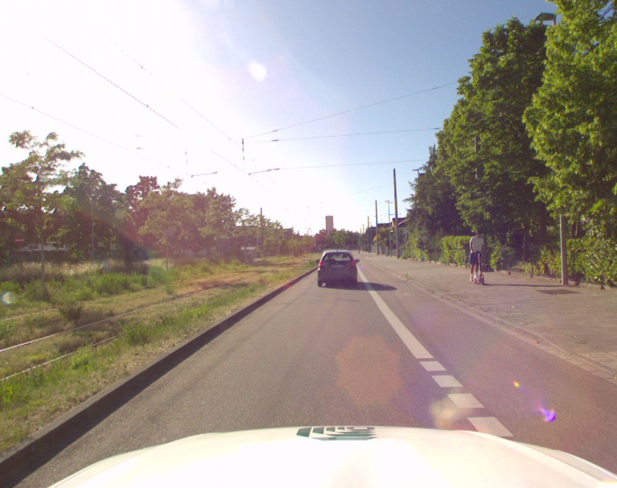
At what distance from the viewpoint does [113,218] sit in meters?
52.2

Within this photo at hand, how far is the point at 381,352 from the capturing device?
270 inches

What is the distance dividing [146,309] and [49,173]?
841 centimetres

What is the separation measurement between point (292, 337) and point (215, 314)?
2881 millimetres

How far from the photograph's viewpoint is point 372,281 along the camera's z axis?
21.5 meters

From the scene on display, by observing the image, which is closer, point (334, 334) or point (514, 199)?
point (334, 334)

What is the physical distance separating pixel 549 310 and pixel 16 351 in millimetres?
9917

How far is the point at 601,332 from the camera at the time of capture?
7203 mm

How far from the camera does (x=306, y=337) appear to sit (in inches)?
324

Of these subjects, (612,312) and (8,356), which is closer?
(8,356)

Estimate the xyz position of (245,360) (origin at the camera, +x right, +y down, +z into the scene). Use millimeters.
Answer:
(-852, 1596, 6691)

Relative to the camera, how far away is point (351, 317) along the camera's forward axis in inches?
415

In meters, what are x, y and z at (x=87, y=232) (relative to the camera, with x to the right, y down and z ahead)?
(-22.55, -1.10, 50.21)

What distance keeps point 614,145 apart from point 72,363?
407 inches

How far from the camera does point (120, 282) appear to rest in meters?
22.0

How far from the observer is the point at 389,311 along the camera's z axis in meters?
11.1

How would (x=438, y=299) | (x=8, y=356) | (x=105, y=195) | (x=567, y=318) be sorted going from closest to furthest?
(x=8, y=356) → (x=567, y=318) → (x=438, y=299) → (x=105, y=195)

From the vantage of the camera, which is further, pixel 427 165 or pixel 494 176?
pixel 427 165

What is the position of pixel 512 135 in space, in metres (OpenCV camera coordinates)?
(8.48, -4.42, 19.38)

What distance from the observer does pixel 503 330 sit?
27.8ft

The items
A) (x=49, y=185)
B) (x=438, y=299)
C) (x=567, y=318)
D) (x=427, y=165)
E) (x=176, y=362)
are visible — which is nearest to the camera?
(x=176, y=362)

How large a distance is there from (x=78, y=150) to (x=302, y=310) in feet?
39.9

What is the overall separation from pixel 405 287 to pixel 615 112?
387 inches
